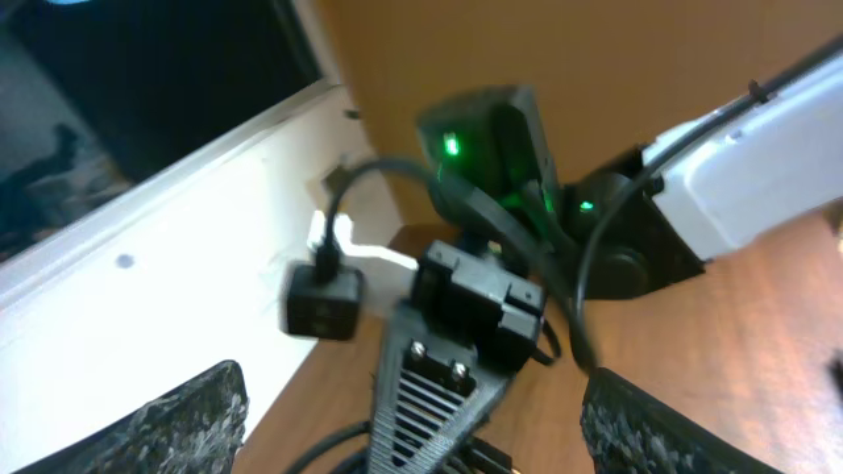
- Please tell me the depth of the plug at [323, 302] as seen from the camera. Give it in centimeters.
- 22.1 centimeters
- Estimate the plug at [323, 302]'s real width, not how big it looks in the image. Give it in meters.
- 0.040 meters
